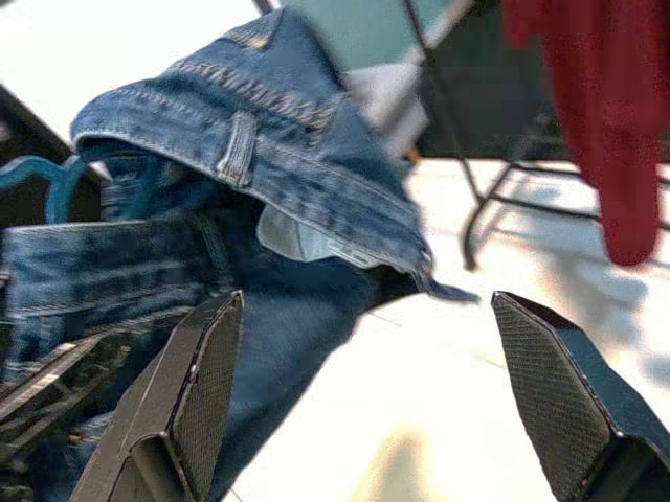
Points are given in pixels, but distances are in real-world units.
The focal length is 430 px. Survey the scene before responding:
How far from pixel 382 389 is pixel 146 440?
0.911 meters

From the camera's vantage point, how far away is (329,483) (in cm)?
84.6

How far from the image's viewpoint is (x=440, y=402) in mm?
849

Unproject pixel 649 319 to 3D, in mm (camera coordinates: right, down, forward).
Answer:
(560, 135, 750)

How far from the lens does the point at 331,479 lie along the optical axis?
0.848 meters

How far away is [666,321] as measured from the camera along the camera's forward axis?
2.411 feet

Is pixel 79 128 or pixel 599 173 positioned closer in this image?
pixel 79 128

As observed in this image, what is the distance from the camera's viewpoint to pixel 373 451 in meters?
0.848

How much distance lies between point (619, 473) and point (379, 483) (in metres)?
0.850

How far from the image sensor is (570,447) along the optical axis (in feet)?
0.256

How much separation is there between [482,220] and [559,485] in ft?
3.469

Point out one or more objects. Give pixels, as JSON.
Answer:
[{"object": "blue hanger hook", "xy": [52, 179]}]

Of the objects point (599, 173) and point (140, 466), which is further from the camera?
point (599, 173)

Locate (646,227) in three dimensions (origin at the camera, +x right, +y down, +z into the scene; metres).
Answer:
(0.451, -0.024, 0.611)

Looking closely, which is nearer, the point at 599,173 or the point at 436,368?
the point at 599,173

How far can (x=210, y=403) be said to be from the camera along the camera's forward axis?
0.083 meters

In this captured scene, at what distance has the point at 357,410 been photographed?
918mm

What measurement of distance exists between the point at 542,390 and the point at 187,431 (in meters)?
0.071
